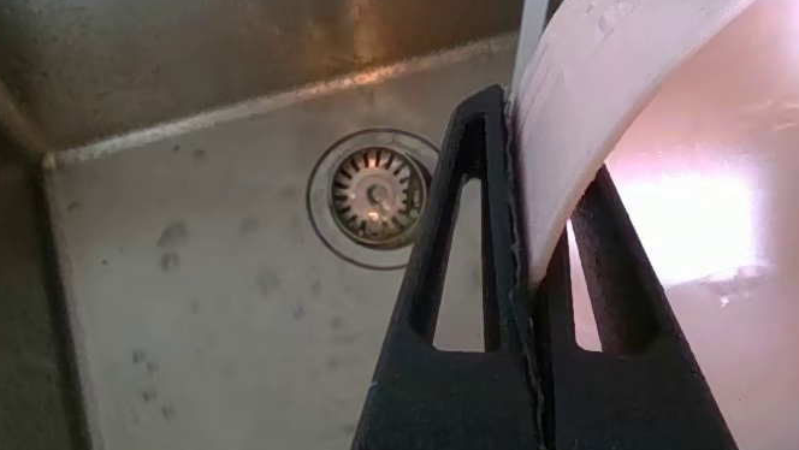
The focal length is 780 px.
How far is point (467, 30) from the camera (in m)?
0.61
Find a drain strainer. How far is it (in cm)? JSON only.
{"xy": [368, 181], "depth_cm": 58.5}
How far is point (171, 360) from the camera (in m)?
0.53
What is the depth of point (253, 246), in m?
0.56
